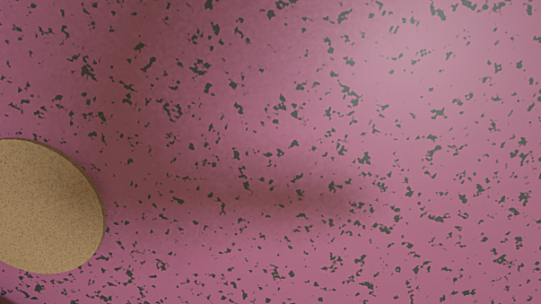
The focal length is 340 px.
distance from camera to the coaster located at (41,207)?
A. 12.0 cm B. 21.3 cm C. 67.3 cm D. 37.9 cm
B
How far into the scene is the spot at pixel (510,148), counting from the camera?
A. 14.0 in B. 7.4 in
B
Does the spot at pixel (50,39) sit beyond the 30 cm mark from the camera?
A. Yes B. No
B
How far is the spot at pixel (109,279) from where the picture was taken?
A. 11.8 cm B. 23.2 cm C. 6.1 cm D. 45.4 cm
B
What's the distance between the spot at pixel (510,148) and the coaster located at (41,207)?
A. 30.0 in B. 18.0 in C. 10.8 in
C
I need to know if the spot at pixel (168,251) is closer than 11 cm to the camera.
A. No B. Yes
A
